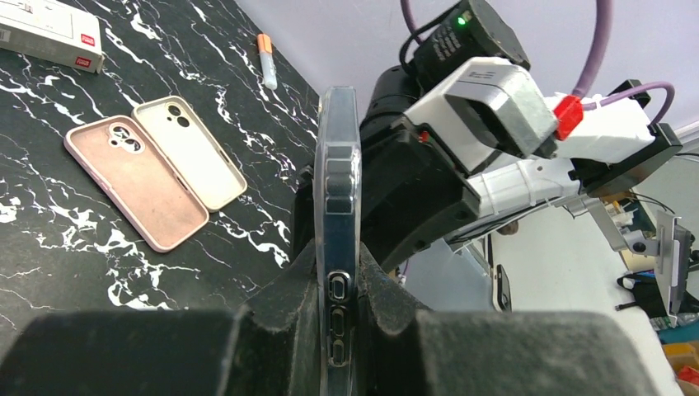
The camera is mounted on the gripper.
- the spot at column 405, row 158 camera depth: 19.3 centimeters
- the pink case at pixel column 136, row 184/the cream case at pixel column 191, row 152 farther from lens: the cream case
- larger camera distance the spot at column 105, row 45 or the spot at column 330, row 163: the spot at column 105, row 45
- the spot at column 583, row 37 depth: 59.3 centimeters
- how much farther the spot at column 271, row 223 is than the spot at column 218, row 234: 6.7 centimeters
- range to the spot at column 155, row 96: 44.4 centimeters
